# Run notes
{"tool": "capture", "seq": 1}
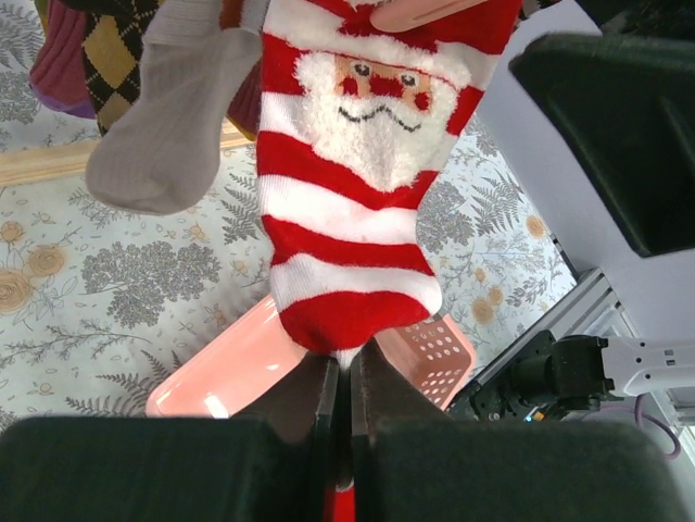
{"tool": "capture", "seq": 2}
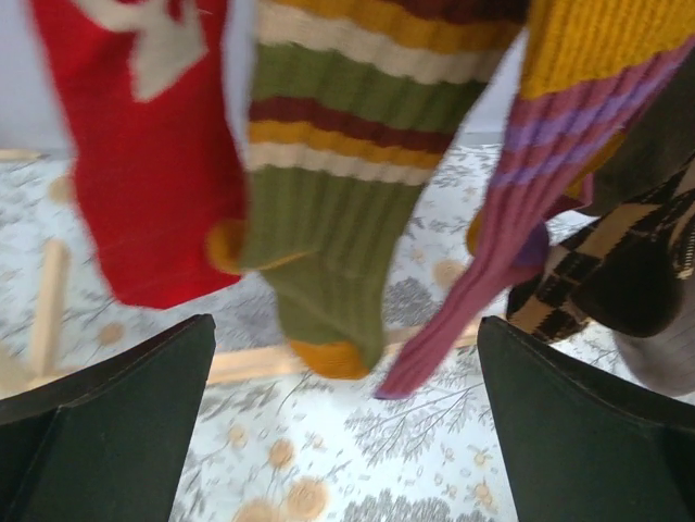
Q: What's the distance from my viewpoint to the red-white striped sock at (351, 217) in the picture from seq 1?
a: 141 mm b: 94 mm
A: a
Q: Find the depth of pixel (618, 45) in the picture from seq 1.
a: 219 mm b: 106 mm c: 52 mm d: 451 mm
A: b
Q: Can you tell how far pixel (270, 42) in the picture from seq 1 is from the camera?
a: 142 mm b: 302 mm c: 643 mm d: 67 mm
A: a
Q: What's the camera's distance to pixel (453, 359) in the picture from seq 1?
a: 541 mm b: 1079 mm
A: a
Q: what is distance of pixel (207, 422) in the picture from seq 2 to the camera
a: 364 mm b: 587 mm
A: a
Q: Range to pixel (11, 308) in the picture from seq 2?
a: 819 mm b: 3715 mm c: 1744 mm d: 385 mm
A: d
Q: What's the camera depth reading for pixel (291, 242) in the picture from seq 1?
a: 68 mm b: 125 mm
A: b
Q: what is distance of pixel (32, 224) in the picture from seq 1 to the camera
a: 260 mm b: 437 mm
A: b
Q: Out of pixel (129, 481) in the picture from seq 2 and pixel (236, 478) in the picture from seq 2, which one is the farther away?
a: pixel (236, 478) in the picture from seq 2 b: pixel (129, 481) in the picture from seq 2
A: a
